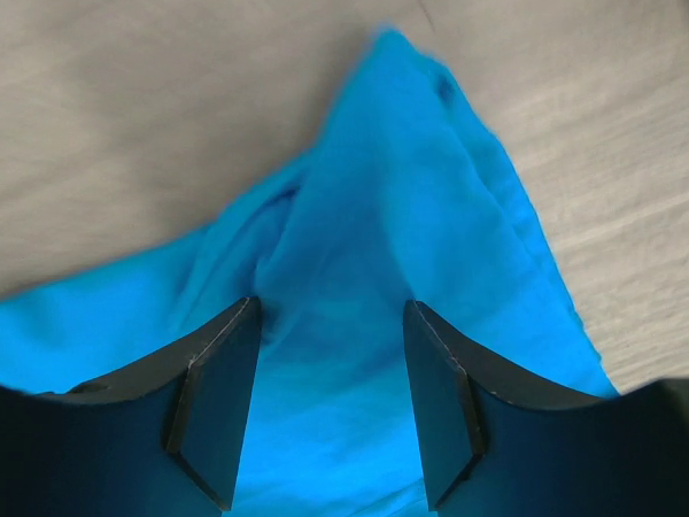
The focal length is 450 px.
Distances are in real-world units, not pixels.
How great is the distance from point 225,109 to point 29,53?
6.5 cm

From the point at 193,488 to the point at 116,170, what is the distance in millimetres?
112

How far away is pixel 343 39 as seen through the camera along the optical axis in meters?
0.14

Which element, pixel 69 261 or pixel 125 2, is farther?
pixel 69 261

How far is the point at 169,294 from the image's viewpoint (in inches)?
6.18

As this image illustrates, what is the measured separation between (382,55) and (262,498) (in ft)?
0.54

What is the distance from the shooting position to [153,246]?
0.16 metres

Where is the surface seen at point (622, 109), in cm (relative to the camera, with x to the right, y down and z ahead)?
(9.2, -4.9, 14.9)

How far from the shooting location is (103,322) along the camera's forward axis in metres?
0.16

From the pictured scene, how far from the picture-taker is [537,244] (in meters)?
0.15

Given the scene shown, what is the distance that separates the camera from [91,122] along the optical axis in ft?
0.49

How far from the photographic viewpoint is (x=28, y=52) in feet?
0.47

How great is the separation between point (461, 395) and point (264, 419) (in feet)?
0.33

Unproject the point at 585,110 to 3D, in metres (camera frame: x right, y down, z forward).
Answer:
(0.080, -0.049, 0.149)

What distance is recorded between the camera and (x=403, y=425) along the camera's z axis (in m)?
0.17

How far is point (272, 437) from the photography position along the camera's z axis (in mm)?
165

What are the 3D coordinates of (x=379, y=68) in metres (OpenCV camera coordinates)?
(0.010, -0.055, 0.130)

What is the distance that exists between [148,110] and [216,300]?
0.07m

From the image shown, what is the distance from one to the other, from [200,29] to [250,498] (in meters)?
0.17
